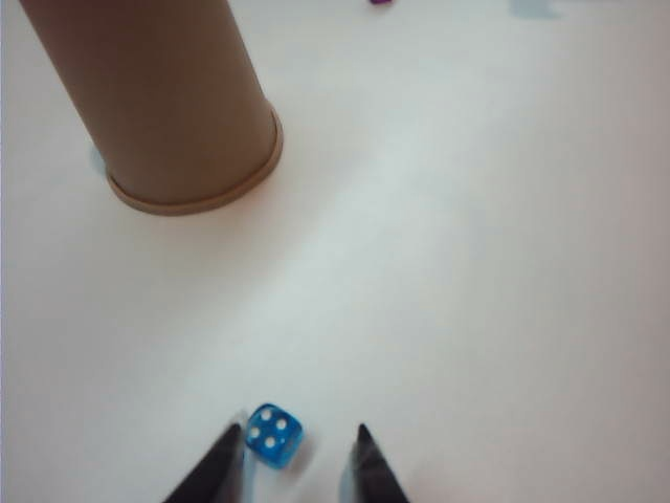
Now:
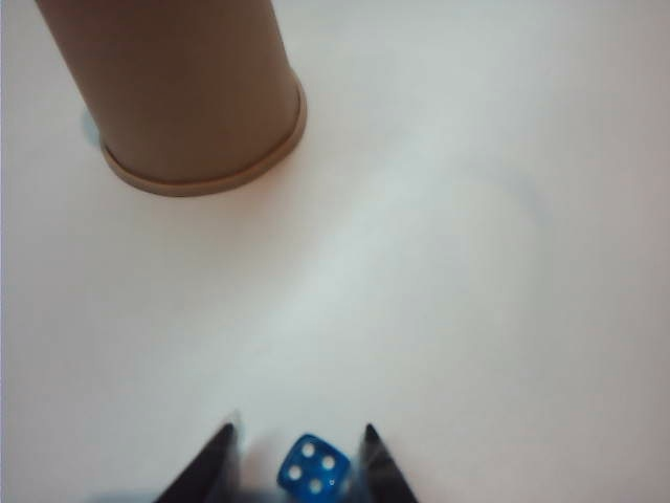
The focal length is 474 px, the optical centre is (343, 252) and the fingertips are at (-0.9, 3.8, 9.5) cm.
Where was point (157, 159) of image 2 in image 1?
[152, 185]
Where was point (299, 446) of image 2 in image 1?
[259, 413]
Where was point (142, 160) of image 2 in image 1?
[140, 186]
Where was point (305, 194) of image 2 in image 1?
[279, 212]
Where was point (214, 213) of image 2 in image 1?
[201, 229]
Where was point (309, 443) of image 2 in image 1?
[268, 410]
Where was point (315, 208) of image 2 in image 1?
[288, 223]
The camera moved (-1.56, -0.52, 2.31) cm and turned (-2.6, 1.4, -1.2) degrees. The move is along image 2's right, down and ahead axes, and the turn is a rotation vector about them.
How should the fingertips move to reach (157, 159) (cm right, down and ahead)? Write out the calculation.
Same point in image 1: (152, 185)
Lens distortion: small
With the camera's turn undone = (152, 185) rotated by (2.6, -1.4, 1.2) degrees = (139, 158)
Disparity in x = 139 - 157 = -18 px
Pixels from centre = 139 - 343 = -204 px
Depth = (focal length × move right - pixels from centre × move ahead) / disparity = (474 × (-1.56) - (-204) × 2.31) / (-18) = (-739.44 - (-471.24)) / (-18) = -268.2 / (-18) = 14.9 cm
Right of the camera = (x - centre x) × depth / focal length = (157 - 343) × 14.9 / 474 = -5.8 cm
Down from the camera = (y - centre y) × depth / focal length = (159 - 252) × 14.9 / 474 = -2.9 cm
Offset = (right, down, depth) - fingertips = (-5.8, -2.9, 14.9) - (-0.9, 3.8, 9.5) = (-4.9, -6.7, 5.4) cm
Between the fingers? no
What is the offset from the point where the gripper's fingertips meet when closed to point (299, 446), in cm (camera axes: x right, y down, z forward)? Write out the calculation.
Same point in image 1: (259, 413)
Lens distortion: small
With the camera's turn undone = (259, 413) rotated by (2.6, -1.4, 1.2) degrees = (245, 388)
Disparity in y = 388 - 446 = -58 px
Pixels from centre = 388 - 252 = 136 px
Depth = (focal length × move down - pixels from centre × move ahead) / disparity = (474 × (-0.52) - 136 × 2.31) / (-58) = (-246.48 - 314.16) / (-58) = -560.64 / (-58) = 9.7 cm
Right of the camera = (x - centre x) × depth / focal length = (299 - 343) × 9.7 / 474 = -0.9 cm
Down from the camera = (y - centre y) × depth / focal length = (446 - 252) × 9.7 / 474 = 4.0 cm
Offset = (right, down, depth) - fingertips = (-0.9, 4.0, 9.7) - (-0.9, 3.8, 9.5) = (0.0, 0.2, 0.2) cm
Between the fingers? yes
